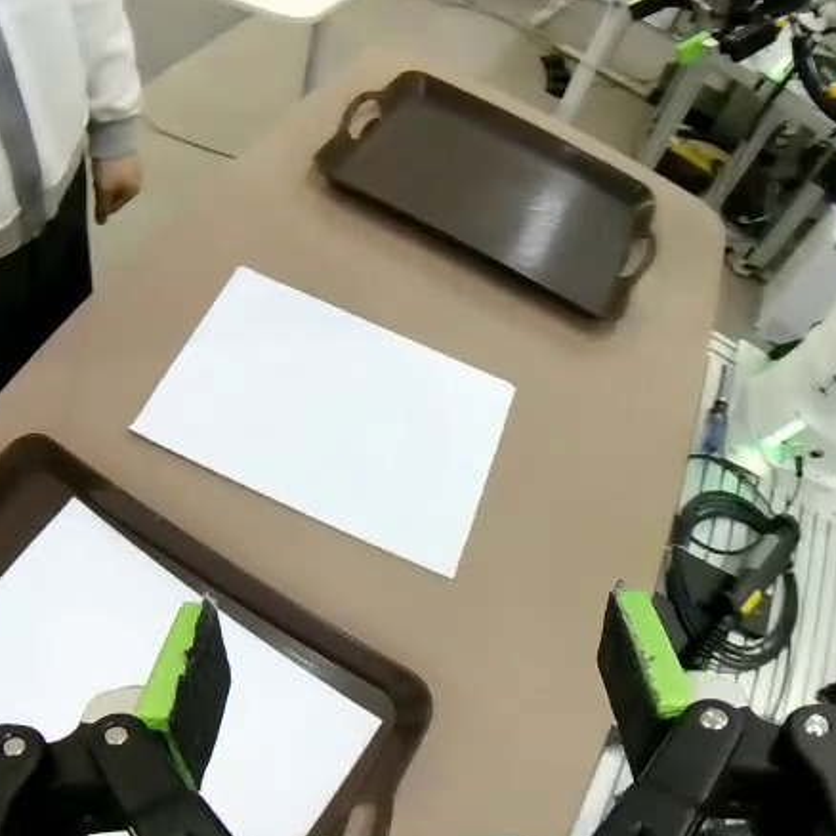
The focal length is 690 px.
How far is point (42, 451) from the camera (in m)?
0.51
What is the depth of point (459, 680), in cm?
52.5
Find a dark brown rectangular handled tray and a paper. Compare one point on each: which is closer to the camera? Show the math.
Dark brown rectangular handled tray: pixel (29, 483), depth ≈ 50.6 cm
Paper: pixel (355, 426), depth ≈ 61.5 cm
Depths: 50.6 < 61.5
Closer to the camera: dark brown rectangular handled tray
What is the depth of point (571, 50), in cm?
309.8
